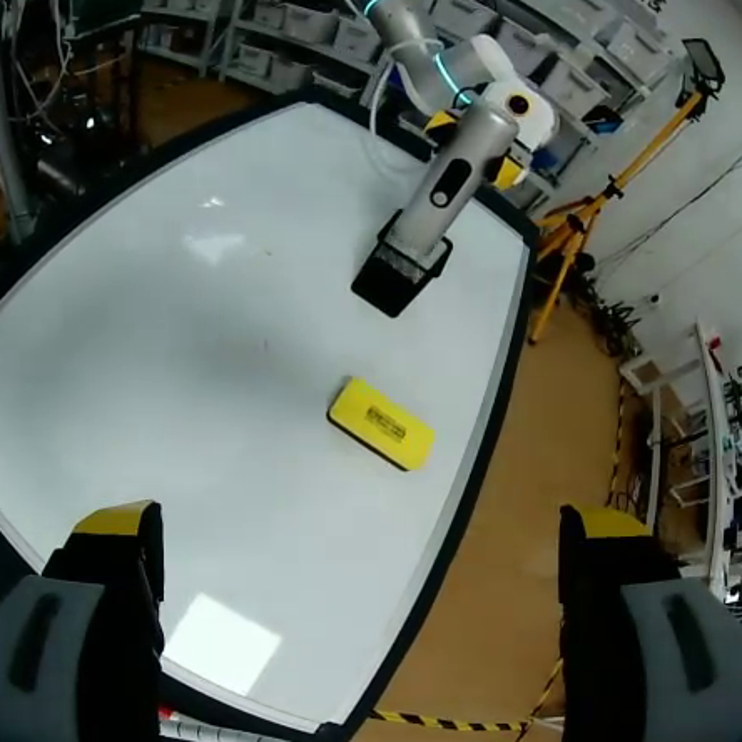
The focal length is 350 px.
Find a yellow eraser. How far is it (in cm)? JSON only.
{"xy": [361, 408], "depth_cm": 34.7}
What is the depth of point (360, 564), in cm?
30.3
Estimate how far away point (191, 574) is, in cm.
24.4
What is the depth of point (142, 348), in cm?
31.3
